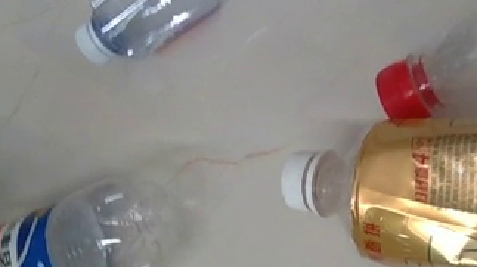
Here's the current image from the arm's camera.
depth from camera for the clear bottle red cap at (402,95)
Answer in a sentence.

Seen from the camera, the clear bottle red cap at (402,95) lies at a depth of 272 millimeters.

